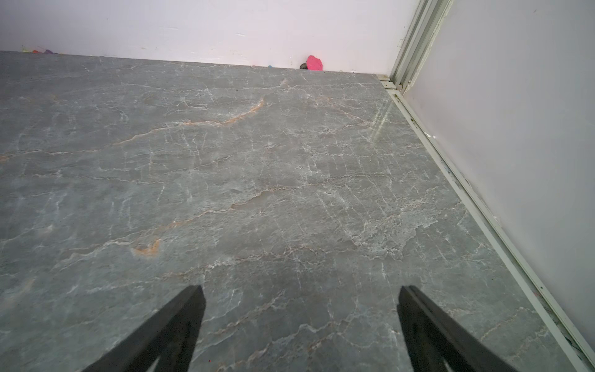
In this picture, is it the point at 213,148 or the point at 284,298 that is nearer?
the point at 284,298

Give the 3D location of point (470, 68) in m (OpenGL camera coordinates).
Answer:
(0.251, 0.153, -0.305)

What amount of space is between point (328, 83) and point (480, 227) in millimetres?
282

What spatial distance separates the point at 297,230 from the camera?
0.19m

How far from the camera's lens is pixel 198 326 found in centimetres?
9.5

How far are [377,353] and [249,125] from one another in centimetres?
24.4

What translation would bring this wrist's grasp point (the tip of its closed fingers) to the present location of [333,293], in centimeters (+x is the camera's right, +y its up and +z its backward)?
(2.6, -2.9, -6.4)

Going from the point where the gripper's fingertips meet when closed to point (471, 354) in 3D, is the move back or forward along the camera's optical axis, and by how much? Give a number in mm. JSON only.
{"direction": "back", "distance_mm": 35}

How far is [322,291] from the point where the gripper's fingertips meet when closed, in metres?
0.07

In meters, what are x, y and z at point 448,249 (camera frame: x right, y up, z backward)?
(0.140, -0.059, -0.195)

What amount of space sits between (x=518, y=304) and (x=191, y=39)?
494 mm

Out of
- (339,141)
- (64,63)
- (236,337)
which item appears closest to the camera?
(236,337)

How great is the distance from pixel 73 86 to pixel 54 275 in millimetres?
253

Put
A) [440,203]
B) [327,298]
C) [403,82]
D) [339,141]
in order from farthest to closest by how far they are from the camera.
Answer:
[403,82] > [339,141] > [440,203] > [327,298]

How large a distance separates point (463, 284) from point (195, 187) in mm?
252

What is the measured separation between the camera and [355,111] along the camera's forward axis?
31.6 cm

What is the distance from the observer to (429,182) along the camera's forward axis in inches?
9.66

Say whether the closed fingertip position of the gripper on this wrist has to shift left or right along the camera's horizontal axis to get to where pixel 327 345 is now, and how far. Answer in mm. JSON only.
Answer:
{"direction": "right", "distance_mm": 19}

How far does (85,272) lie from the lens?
14.8 cm

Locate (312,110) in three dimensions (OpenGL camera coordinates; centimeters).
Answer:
(2.0, 9.6, -30.3)

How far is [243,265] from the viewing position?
164 millimetres

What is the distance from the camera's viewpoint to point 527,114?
237 millimetres

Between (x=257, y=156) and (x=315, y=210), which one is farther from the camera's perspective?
(x=257, y=156)

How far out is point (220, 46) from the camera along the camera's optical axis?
0.34m

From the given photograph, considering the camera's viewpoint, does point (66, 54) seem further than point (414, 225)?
Yes

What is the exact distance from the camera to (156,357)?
0.07 meters

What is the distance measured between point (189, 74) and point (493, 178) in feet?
1.48
